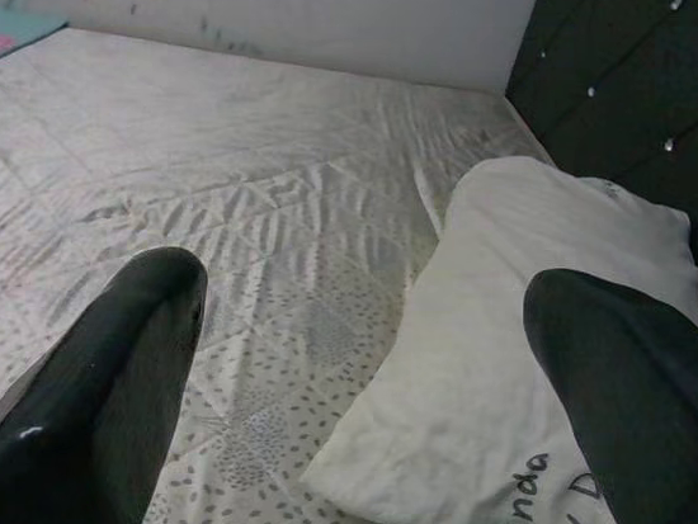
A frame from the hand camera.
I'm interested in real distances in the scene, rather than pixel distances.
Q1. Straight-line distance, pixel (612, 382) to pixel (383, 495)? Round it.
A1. Looks like 37 centimeters.

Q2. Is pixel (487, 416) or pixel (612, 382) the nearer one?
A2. That would be pixel (612, 382).

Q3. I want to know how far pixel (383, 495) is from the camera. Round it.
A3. Around 41 centimeters.

